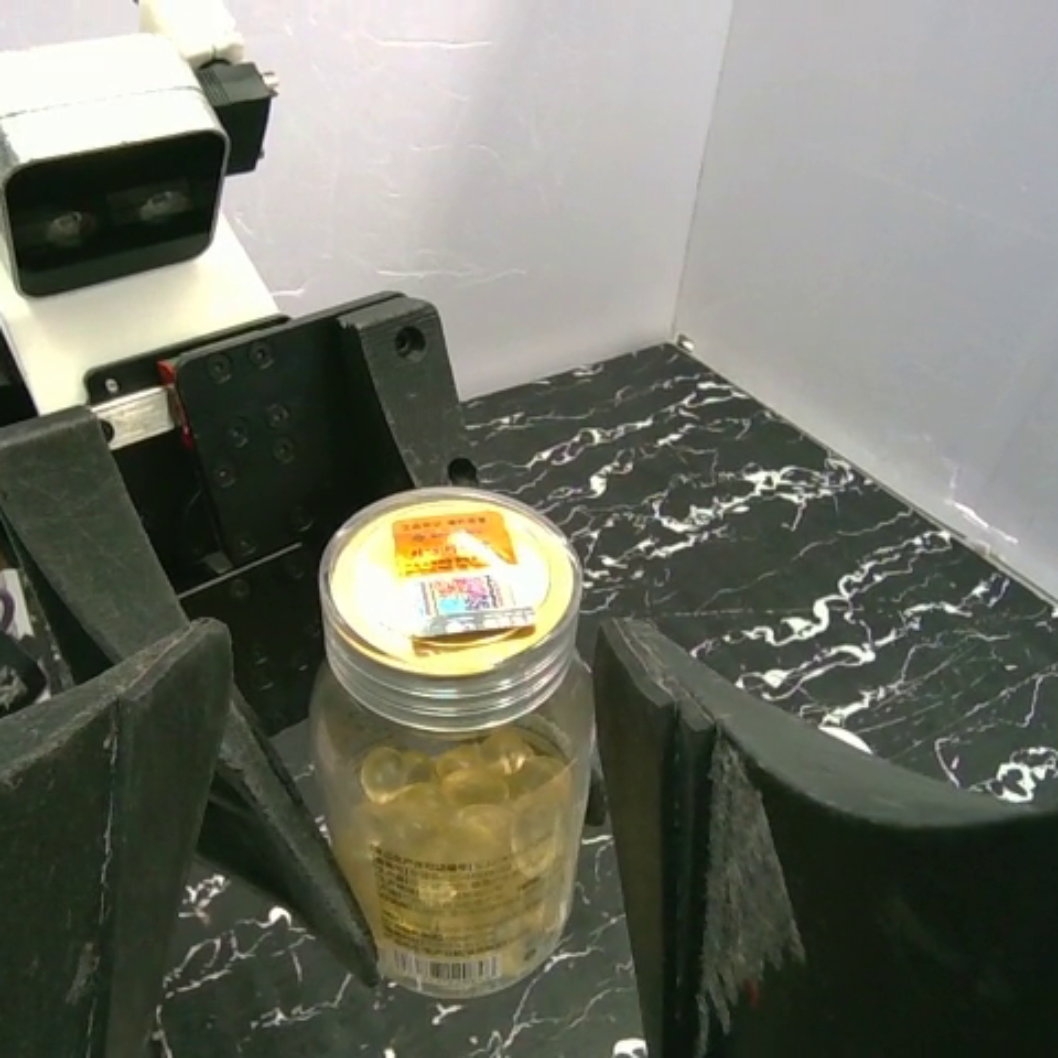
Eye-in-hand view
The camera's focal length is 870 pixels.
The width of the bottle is 4.6 cm.
